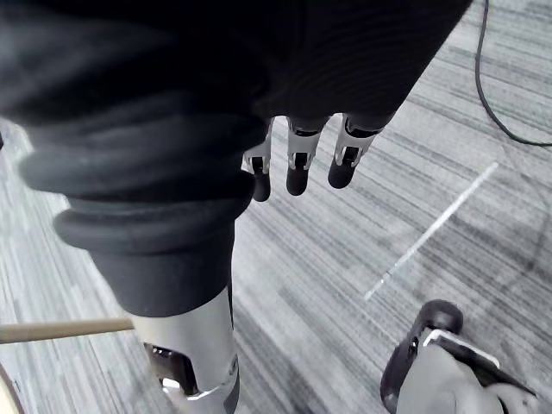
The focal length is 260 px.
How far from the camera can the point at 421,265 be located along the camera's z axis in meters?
0.465

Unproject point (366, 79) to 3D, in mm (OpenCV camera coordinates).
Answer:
(27, -38, 72)

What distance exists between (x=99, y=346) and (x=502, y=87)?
45.88 inches

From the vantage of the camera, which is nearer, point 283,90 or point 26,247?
point 283,90

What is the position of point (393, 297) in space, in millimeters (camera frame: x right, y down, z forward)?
(229, 146, 471)

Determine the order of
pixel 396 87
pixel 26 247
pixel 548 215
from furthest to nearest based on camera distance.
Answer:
pixel 26 247, pixel 548 215, pixel 396 87

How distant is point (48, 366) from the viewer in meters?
0.853

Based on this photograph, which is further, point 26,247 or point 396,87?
point 26,247

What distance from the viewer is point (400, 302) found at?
46.5 cm

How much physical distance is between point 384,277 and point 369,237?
79 mm

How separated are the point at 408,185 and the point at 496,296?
229mm

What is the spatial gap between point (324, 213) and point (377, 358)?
0.287 metres

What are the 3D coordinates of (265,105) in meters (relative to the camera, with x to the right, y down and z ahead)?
(-0.001, -0.028, 0.064)

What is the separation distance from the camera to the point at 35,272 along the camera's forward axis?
1037mm

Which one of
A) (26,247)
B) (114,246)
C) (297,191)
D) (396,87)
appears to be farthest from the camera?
(26,247)

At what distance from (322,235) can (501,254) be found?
0.979ft

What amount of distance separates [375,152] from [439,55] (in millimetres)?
238

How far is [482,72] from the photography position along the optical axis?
492 millimetres

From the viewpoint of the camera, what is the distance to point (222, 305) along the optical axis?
0.249 ft

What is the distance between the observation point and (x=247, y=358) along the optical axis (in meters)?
0.558

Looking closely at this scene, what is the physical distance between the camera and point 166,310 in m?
0.065

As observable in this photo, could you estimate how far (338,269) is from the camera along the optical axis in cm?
52.3

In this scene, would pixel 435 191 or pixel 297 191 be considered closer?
pixel 297 191
